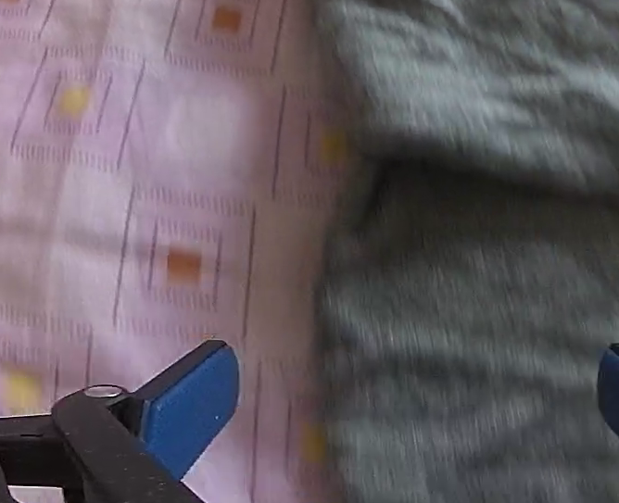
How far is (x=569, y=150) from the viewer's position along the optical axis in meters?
0.20

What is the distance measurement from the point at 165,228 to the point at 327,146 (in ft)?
0.18

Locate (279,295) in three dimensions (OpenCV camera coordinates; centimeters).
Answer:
(-0.8, 1.2, 19.0)

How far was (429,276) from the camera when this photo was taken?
189 millimetres

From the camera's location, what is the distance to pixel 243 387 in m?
0.18

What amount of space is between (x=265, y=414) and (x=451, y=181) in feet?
0.28

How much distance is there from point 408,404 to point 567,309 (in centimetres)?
5.5

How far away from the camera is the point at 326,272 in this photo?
0.18 meters

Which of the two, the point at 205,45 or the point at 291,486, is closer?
the point at 291,486

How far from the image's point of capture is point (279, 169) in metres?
0.20

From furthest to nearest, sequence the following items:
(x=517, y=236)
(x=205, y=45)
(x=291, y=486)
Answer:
(x=205, y=45)
(x=517, y=236)
(x=291, y=486)

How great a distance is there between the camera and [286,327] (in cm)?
18.7

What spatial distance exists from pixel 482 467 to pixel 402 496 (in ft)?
0.07

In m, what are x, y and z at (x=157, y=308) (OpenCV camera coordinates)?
(-0.042, 0.016, 0.186)

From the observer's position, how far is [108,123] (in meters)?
0.20

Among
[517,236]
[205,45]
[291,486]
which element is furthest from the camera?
[205,45]

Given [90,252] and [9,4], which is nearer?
[90,252]

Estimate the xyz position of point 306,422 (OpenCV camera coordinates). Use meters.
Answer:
(-0.002, 0.045, 0.178)

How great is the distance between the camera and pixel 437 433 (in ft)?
0.57

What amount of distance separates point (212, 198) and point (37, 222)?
0.05 m

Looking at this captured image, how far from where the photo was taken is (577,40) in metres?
0.21

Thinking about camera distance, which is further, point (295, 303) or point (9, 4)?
point (9, 4)

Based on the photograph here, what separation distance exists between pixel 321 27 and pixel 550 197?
88 mm
